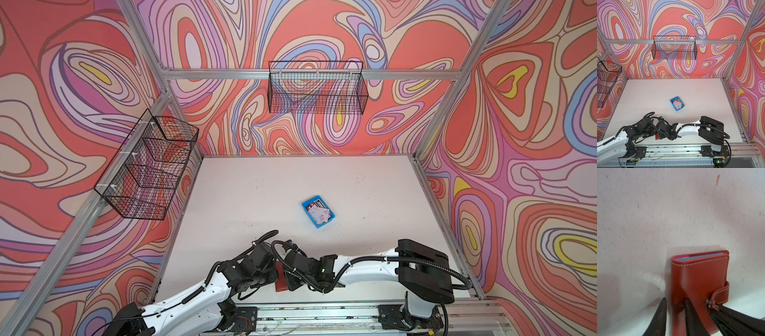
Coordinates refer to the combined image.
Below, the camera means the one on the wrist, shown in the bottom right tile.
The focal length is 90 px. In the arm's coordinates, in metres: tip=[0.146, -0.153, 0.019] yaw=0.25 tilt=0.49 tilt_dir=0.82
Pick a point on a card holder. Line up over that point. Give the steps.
Card holder: pixel (697, 278)
Where the gripper would land: (675, 304)
Gap right in the image ≈ 0.024 m
Gap up in the image ≈ 0.023 m
Image right, in the arm's axes = (cos(yaw), sin(yaw)) = (cos(0.25), sin(0.25)) = (0.969, 0.247)
Image up, in the arm's axes = (-sin(yaw), cos(yaw)) = (-0.247, 0.969)
Move = gap right * image right + gap up * image up = 0.024 * (0.969, 0.247) + 0.023 * (-0.247, 0.969) = (0.018, 0.028) m
Target = tip + move = (0.146, -0.153) + (0.018, 0.028) = (0.164, -0.125) m
Distance to move = sqrt(0.018^2 + 0.028^2) = 0.033 m
Lined up already (within 0.02 m)? 0.033 >= 0.02, so no
